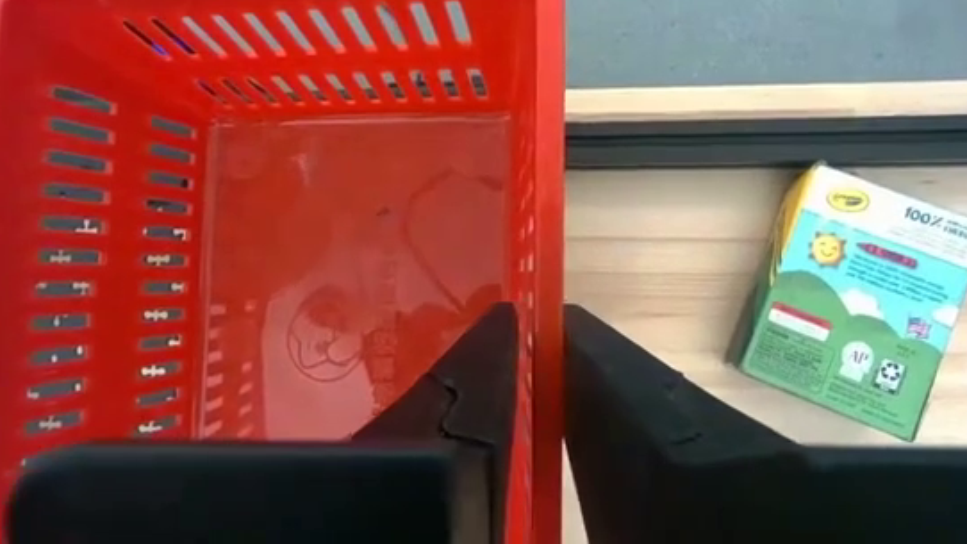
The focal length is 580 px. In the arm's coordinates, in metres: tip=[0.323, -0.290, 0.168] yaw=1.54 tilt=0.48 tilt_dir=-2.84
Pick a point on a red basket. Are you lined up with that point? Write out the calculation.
Red basket: pixel (281, 170)
Where the gripper would land: (572, 299)
Gap right in the picture: about -0.078 m
Gap up in the picture: about 0.040 m
Picture right, in the arm's axes = (cos(yaw), sin(yaw)) = (cos(1.54), sin(1.54)) = (0.031, 1.000)
Picture up, in the arm's axes = (-sin(yaw), cos(yaw)) = (-1.000, 0.031)
Move = gap right * picture right + gap up * picture up = -0.078 * (0.031, 1.000) + 0.040 * (-1.000, 0.031) = (-0.042, -0.077) m
Goal = tip + move = (0.323, -0.290) + (-0.042, -0.077) = (0.281, -0.367) m
Distance to move = sqrt((-0.042)^2 + (-0.077)^2) = 0.088 m
Lined up (within 0.02 m)? 0.088 >= 0.02, so no
